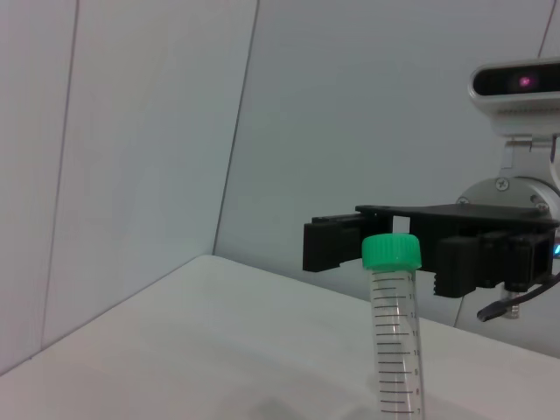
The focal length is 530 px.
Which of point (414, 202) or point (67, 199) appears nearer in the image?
point (67, 199)

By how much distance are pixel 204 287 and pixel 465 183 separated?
0.39m

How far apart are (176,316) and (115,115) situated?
0.25 m

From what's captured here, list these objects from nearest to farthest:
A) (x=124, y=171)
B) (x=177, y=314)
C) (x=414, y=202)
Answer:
1. (x=124, y=171)
2. (x=177, y=314)
3. (x=414, y=202)

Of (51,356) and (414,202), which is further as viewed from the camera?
(414,202)

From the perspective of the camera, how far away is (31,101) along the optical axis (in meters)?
0.40

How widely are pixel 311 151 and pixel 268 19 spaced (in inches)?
7.79

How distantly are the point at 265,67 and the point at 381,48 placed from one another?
0.551ft

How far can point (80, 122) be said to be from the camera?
460 millimetres

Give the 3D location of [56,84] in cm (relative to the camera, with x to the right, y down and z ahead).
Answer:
(-16.9, -10.0, 41.9)

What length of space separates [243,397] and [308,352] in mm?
129

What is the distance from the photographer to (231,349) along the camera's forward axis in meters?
0.58

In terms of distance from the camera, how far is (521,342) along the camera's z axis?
0.77 meters

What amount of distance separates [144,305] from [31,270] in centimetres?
19.6

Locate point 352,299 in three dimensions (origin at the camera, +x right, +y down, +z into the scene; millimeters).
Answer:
(116, 130, 793)

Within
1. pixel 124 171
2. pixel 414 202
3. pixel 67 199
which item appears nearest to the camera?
pixel 67 199

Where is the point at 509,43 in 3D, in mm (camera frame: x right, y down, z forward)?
(299, -215, 684)

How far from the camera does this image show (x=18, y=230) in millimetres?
427

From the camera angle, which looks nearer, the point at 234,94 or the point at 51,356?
the point at 51,356

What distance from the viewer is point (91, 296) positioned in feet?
1.84

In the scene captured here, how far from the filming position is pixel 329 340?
2.132 feet

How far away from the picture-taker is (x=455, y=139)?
72.8 centimetres

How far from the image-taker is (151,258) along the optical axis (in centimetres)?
66.9
